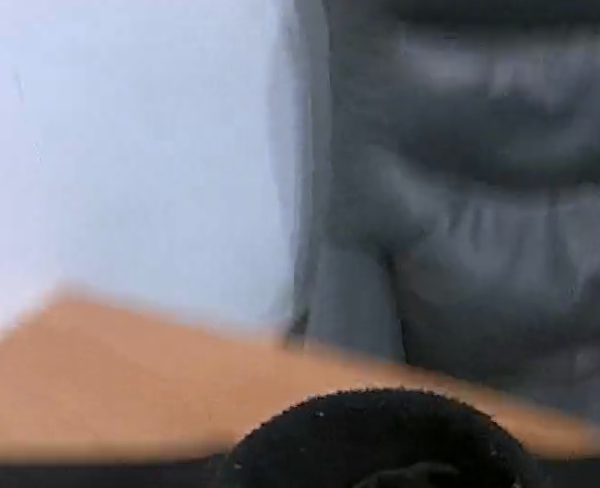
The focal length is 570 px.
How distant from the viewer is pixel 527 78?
713 mm

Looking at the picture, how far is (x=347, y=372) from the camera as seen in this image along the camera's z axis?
0.362 metres

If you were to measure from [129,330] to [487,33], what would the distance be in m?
0.604

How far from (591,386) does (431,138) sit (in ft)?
1.320

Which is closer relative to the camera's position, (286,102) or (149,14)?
(149,14)

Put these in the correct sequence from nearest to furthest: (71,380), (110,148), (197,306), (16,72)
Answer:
(71,380), (16,72), (110,148), (197,306)

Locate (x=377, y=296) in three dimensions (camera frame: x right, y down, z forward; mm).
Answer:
(98, 64, 720)

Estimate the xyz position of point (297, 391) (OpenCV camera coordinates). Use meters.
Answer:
(-0.001, 0.092, 0.349)

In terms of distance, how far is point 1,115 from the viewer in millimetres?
563

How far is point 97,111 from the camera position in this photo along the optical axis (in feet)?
2.177

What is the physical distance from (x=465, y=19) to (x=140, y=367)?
0.611 m

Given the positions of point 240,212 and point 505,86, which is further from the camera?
point 240,212

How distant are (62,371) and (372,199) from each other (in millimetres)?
475

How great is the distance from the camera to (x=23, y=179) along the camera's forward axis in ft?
1.948

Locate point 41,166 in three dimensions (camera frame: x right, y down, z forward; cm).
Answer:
(-29.2, -10.1, 61.0)

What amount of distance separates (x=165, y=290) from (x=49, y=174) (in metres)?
0.241

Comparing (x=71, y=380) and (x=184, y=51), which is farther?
(x=184, y=51)

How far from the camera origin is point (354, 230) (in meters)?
0.779

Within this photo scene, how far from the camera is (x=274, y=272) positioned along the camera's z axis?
962 mm

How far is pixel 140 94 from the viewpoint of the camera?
27.96 inches

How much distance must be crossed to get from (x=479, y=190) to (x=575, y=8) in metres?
0.308

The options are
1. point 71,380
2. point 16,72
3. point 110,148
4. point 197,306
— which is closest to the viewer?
point 71,380

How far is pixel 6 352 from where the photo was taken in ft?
1.593
